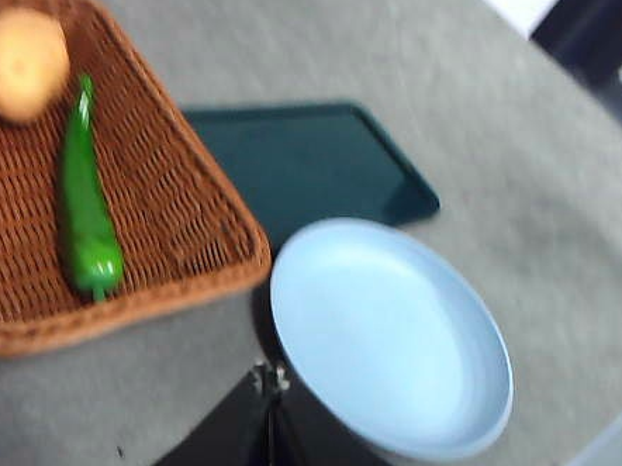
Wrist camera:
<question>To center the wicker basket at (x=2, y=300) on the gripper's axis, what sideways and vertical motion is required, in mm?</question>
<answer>Left 152 mm and down 79 mm.</answer>
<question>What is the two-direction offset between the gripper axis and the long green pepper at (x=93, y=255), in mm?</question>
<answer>Left 101 mm and down 55 mm.</answer>
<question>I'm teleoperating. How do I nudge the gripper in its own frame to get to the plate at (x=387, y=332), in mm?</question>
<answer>Right 89 mm, down 154 mm and forward 320 mm.</answer>
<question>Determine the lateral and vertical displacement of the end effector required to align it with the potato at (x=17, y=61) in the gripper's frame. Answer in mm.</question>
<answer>Left 164 mm and up 44 mm.</answer>
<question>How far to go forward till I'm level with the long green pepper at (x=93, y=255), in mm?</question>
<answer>About 225 mm.</answer>
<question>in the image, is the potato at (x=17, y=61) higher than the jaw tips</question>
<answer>Yes.</answer>
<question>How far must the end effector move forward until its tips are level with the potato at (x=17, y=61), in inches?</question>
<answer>About 12.5 in.</answer>
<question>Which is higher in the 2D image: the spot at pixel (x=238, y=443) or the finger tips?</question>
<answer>The finger tips.</answer>
